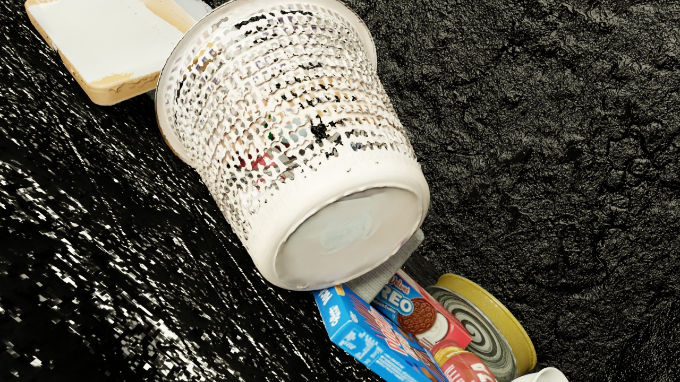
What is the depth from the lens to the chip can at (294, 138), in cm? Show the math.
Edge pixels: (311, 119), (285, 171)
Actual span across the line of sight: about 10.9 cm
Apparent span = sqrt((311 - 285)^2 + (171 - 119)^2) = 58 px
Focal length: about 490 px
Distance = focal length * actual span / apparent span = 490 * 10.9 / 58 = 92.1 cm
